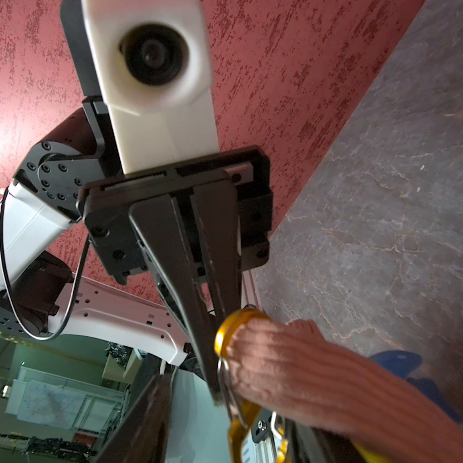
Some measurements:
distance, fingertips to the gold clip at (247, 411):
1.1cm
